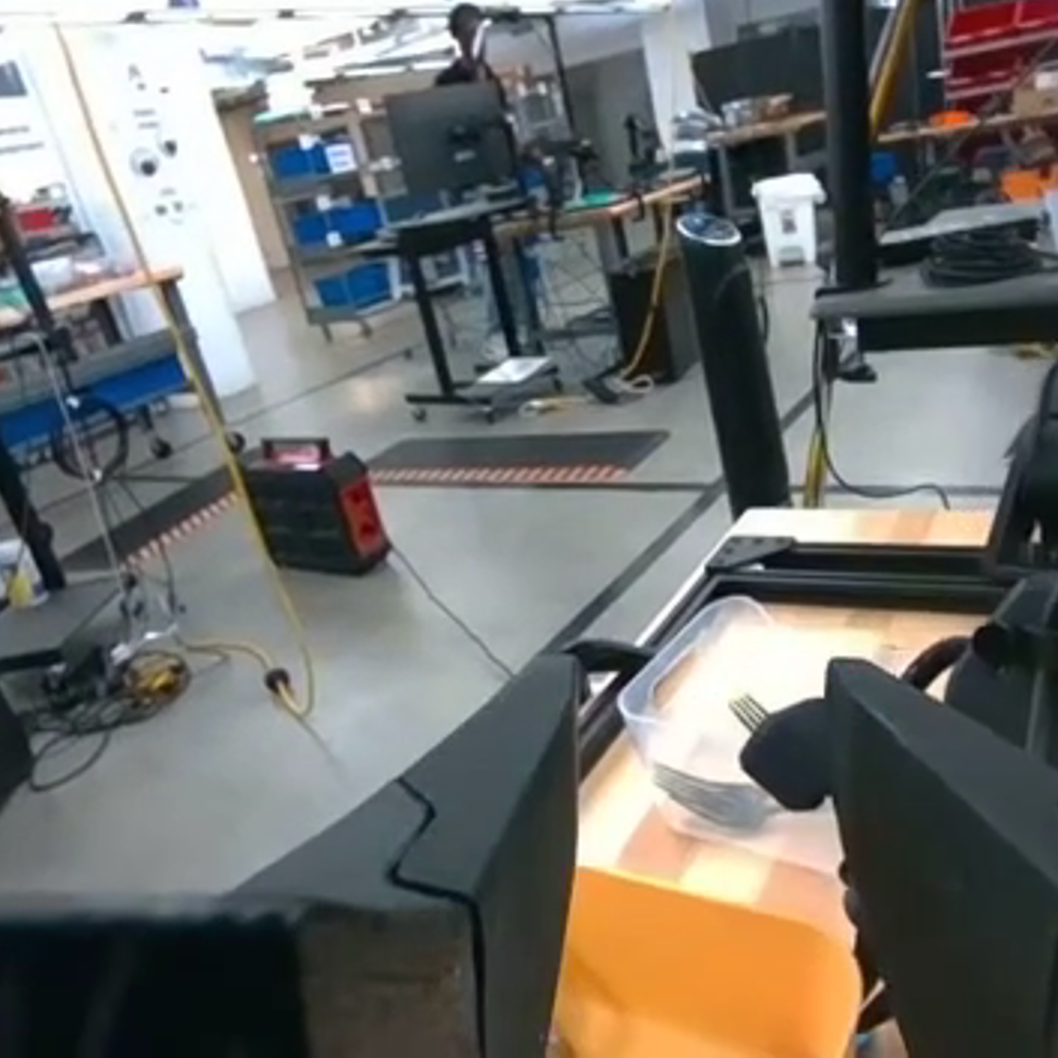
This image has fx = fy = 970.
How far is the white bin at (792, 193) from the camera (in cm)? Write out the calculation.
Physical size ≈ 49.0 cm
Opposite edges: (789, 175), (789, 259)
Apparent size = 259 − 175 = 84 px
Depth = focal length × physical size ÷ apparent size = 970 × 49.0 ÷ 84 = 565.8 cm
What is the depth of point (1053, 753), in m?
0.260
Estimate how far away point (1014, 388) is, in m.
3.623
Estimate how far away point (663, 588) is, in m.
2.707
